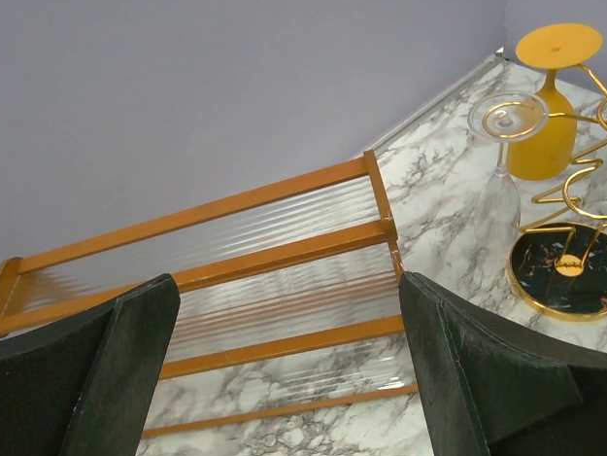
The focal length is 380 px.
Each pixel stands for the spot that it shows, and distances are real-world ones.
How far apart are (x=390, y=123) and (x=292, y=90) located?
27.5 centimetres

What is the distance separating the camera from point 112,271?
0.482m

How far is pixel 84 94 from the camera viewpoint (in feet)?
1.650

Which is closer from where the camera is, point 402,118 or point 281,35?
point 281,35

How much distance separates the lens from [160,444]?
1.979 feet

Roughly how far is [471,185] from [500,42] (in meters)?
0.421

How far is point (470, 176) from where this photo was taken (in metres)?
0.704

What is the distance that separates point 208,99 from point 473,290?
50.7 centimetres

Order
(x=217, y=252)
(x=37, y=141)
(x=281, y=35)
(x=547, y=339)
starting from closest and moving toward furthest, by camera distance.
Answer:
(x=547, y=339) < (x=217, y=252) < (x=37, y=141) < (x=281, y=35)

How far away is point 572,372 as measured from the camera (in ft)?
0.178

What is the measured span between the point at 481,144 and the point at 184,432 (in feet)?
2.432

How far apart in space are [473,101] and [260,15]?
49.5cm

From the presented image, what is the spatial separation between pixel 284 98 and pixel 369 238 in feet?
1.328

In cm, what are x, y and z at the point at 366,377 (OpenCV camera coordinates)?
(9.4, 22.2, 56.1)

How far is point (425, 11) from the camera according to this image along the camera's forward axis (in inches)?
28.10

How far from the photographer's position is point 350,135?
31.39 inches

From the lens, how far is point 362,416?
0.533m

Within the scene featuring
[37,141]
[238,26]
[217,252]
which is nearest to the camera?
[217,252]

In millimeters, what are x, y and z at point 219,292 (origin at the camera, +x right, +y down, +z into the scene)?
(-161, 124, 735)

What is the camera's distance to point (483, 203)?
473 millimetres

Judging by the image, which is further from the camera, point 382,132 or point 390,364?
point 382,132

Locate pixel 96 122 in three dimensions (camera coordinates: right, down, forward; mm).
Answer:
(-288, -146, 531)

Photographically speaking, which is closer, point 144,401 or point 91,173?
point 144,401
